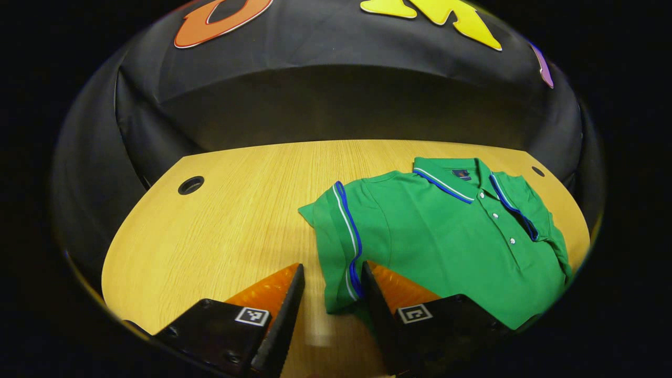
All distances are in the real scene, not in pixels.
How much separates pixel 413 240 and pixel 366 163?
15.5cm

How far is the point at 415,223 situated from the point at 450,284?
0.084 metres

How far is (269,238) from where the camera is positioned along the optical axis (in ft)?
0.524

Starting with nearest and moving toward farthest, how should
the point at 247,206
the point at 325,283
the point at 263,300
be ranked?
the point at 263,300 → the point at 325,283 → the point at 247,206

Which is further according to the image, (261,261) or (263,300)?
(261,261)

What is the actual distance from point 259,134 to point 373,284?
321 mm

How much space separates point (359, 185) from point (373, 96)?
0.178 metres

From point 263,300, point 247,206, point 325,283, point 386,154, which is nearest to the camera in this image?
point 263,300

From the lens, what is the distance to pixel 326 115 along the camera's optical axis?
266mm

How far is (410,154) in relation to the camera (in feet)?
0.908

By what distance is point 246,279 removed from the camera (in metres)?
0.122

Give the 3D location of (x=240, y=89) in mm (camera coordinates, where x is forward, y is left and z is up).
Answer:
(203, 160, 197)

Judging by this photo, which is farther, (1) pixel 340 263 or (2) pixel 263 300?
(1) pixel 340 263

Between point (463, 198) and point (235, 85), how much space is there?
401 millimetres

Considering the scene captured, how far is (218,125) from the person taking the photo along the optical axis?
0.810 feet

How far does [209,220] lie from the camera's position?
0.172 metres

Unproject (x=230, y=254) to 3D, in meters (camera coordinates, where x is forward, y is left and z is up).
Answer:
(0.142, 0.110, -0.076)

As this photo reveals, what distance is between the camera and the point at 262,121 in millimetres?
261

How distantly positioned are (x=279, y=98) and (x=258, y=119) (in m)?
0.060

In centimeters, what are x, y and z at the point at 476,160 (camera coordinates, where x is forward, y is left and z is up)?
(23.4, -27.4, 6.8)

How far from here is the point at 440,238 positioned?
143mm

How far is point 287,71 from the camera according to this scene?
19.4cm

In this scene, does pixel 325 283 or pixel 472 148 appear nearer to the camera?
pixel 325 283
